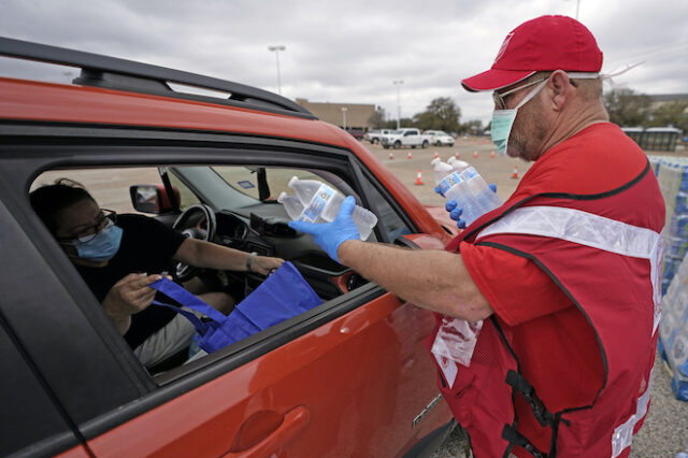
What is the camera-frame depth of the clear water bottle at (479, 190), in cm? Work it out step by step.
Opposite edges: (469, 165), (493, 209)
Real span parallel to the image plane ≈ 23.2 cm
Apparent span = √((493 − 469)² + (209 − 165)²) = 50 px
Focal length ≈ 350 px
Distance = focal length × real span / apparent span = 350 × 23.2 / 50 = 162.4 cm
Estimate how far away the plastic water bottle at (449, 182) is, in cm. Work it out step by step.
Opposite edges: (449, 158), (466, 226)
Real span parallel to the image plane ≈ 32.4 cm
Apparent span = √((466 − 449)² + (226 − 158)²) = 70 px
Distance = focal length × real span / apparent span = 350 × 32.4 / 70 = 162.0 cm
